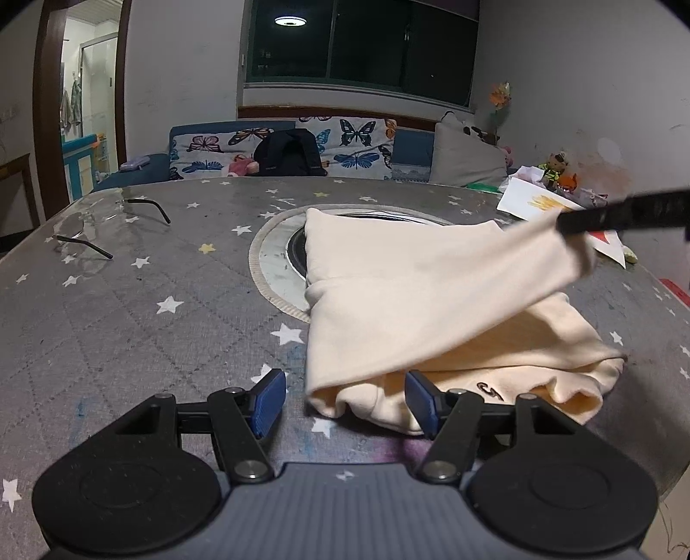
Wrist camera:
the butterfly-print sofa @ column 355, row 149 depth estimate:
1.74 m
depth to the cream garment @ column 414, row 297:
0.20 m
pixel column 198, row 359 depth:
0.20 m
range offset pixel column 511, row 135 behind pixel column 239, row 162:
0.57 m
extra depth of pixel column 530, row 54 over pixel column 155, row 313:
1.40 m
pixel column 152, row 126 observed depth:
1.58 m
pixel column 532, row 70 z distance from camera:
1.67 m
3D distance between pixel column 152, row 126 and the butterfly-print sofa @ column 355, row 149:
1.34 m
